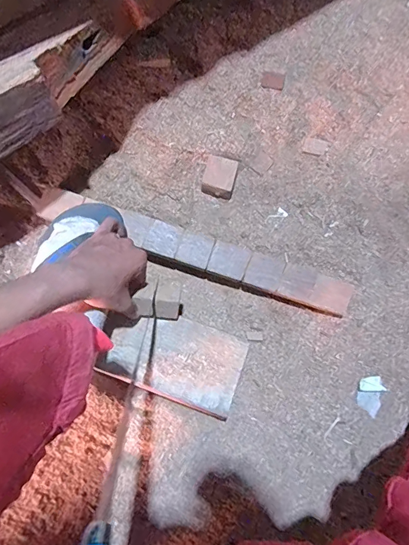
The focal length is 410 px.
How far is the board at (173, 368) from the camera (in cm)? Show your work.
Edge pixels: (112, 332), (238, 381)
True size ≈ 19.6 cm
Size in the image = √((238 − 112)² + (381 − 332)²) = 135 px
Distance from the camera = focal length × true size / size in the image = 410 × 19.6 / 135 = 59.5 cm
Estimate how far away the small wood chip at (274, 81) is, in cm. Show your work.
Edge pixels: (261, 78), (284, 83)
True size ≈ 4.3 cm
Size in the image = √((284 − 261)² + (83 − 78)²) = 24 px
Distance from the camera = focal length × true size / size in the image = 410 × 4.3 / 24 = 73.5 cm
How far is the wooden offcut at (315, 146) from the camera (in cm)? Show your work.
Edge pixels: (303, 143), (327, 150)
True size ≈ 4.3 cm
Size in the image = √((327 − 303)² + (150 − 143)²) = 25 px
Distance from the camera = focal length × true size / size in the image = 410 × 4.3 / 25 = 70.5 cm
